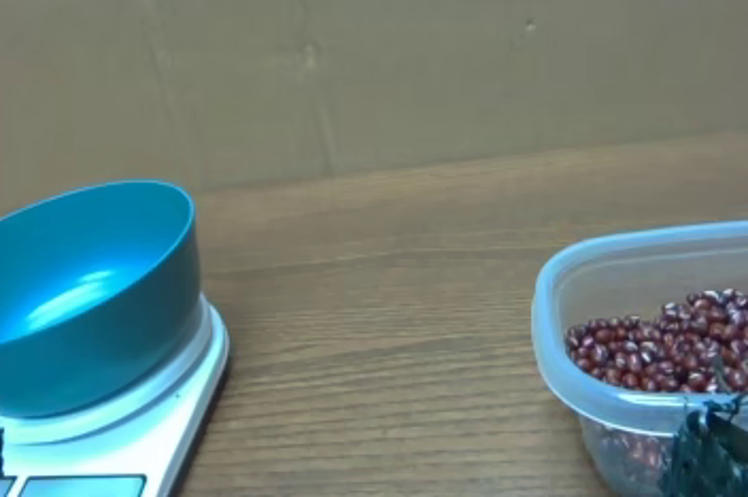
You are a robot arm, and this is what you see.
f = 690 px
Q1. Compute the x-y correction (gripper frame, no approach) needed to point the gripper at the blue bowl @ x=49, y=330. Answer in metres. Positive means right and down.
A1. (-0.131, 0.114)

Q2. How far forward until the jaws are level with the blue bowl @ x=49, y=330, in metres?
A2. 0.184

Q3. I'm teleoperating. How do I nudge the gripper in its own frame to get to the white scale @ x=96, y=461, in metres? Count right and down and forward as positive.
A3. (-0.121, 0.192, 0.182)

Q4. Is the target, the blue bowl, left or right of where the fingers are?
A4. left

